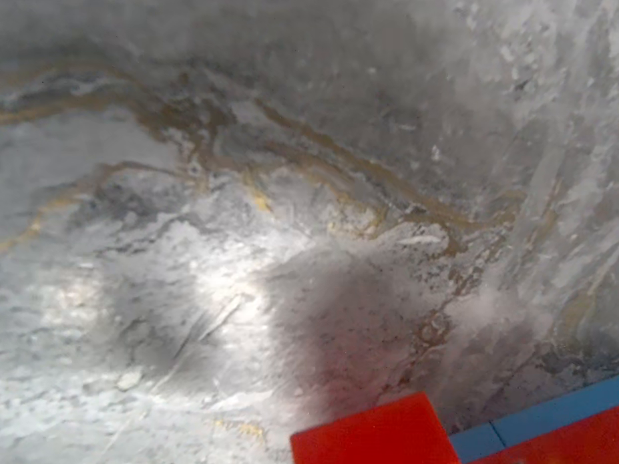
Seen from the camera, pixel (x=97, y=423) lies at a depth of 0.107 m.
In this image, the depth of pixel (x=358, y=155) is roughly 0.091 m.
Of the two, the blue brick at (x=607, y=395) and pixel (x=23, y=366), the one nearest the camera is pixel (x=23, y=366).
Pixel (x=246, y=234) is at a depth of 0.094 m.
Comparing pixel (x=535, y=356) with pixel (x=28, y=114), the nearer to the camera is pixel (x=28, y=114).
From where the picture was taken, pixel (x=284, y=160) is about 0.089 m away.
